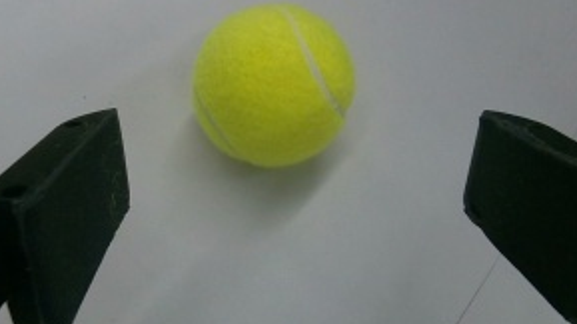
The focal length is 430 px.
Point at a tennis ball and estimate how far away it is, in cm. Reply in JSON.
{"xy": [274, 73], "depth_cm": 15.5}
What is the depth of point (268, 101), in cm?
15.6
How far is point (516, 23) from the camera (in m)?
0.29
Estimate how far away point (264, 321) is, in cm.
17.0
